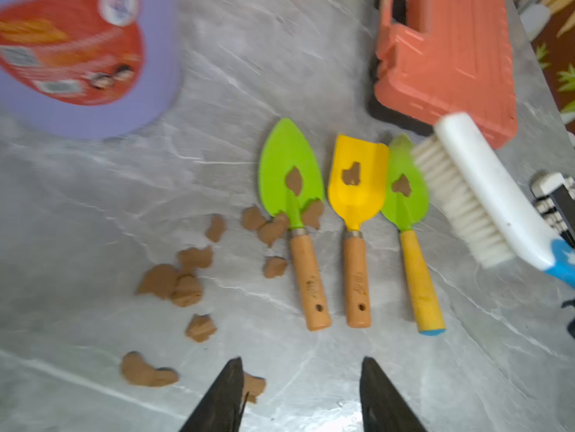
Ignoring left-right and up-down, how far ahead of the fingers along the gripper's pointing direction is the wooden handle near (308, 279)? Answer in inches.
4.9 in
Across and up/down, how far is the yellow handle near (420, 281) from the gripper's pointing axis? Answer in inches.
right by 4.8 in, down by 3.0 in
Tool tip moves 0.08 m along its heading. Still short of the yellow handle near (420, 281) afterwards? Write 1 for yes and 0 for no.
1
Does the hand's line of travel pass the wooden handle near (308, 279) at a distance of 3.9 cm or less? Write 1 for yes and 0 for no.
0
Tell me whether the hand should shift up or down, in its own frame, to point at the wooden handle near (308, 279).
down
